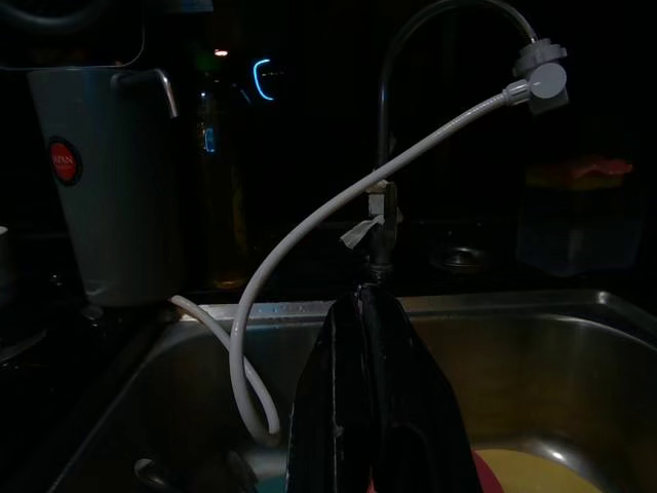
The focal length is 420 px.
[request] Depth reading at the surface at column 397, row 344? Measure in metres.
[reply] 0.078
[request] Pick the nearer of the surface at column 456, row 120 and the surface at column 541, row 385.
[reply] surface at column 456, row 120
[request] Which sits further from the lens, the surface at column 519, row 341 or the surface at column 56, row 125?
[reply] surface at column 519, row 341
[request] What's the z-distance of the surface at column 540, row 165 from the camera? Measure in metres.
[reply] 0.501
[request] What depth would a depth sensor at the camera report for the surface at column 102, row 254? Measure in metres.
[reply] 0.428
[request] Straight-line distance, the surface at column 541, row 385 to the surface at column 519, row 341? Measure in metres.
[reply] 0.060
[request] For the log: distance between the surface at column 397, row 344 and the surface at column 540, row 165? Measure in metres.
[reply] 0.501
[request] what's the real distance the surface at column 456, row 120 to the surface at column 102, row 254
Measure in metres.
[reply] 0.371
